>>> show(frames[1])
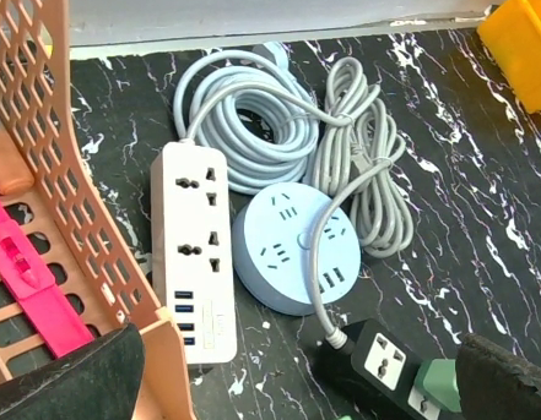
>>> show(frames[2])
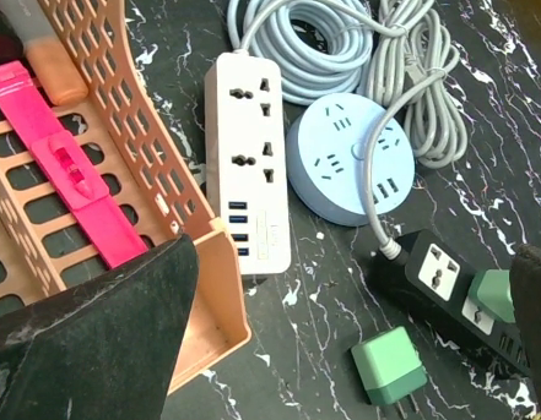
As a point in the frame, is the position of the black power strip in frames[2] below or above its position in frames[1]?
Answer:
above
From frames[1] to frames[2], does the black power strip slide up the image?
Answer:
yes
